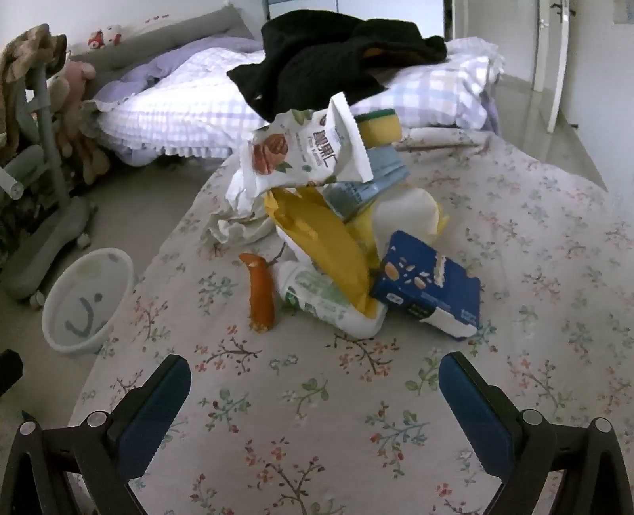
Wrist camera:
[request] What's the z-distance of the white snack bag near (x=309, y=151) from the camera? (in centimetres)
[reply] 21.2 cm
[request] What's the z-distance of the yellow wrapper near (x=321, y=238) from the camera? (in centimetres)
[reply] 20.8 cm
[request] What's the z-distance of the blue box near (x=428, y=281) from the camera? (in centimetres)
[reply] 21.7 cm
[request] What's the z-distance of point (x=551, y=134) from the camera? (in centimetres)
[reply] 155.3 cm
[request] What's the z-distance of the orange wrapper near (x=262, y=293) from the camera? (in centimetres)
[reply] 24.4 cm
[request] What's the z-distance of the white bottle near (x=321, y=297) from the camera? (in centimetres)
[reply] 23.9 cm
